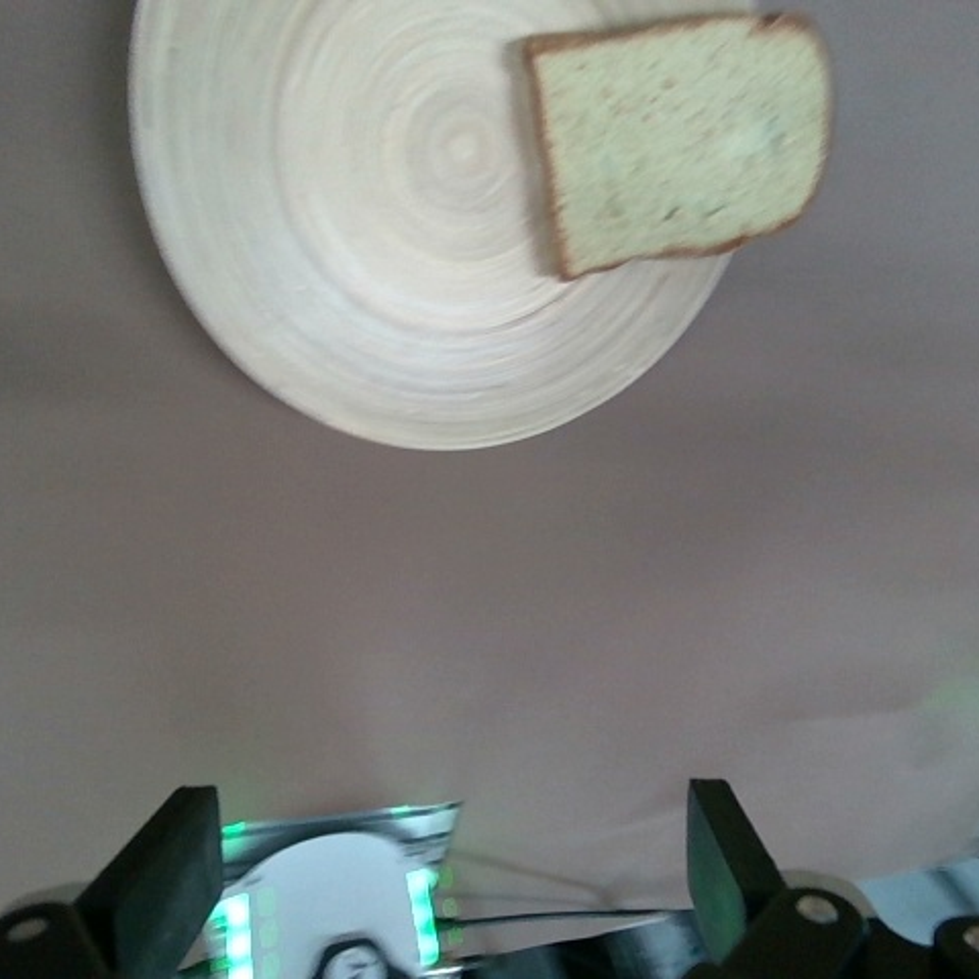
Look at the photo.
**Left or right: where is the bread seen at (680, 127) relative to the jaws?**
The answer is right.

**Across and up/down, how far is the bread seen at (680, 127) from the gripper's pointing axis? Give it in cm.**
It's 9.4 centimetres to the right and 22.3 centimetres up.

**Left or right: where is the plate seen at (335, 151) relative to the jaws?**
The answer is left.

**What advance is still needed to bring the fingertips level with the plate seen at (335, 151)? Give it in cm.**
22.7 centimetres from the fingertips.

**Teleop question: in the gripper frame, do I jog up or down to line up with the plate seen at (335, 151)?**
For pointing at the plate seen at (335, 151), the required vertical shift in the end effector's frame is up.

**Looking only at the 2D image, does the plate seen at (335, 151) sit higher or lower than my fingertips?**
In the 2D image, the plate seen at (335, 151) appears higher than the fingertips.

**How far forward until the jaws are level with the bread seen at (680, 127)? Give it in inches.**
About 9.4 inches, forward only.

